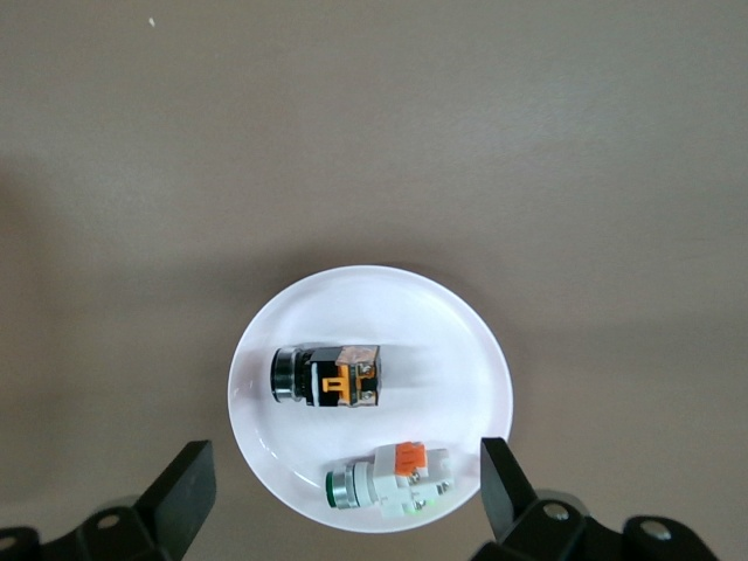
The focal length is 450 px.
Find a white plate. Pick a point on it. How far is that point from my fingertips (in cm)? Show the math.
Where the fingertips would meet: pixel (346, 447), depth ~ 16.4 cm
White plate: pixel (445, 397), depth ~ 30.0 cm
Ahead = object depth - fingertip depth = 30.0 - 16.4 = 13.6 cm
Right of the fingertips ~ 5.7 cm
Down from the fingertips ~ 1.7 cm
Total distance = sqrt(ahead**2 + right**2 + down**2) = sqrt(13.6**2 + 5.7**2 + 1.7**2) = 14.8 cm
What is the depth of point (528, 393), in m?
0.300
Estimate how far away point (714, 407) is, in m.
0.292
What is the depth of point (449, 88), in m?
0.271
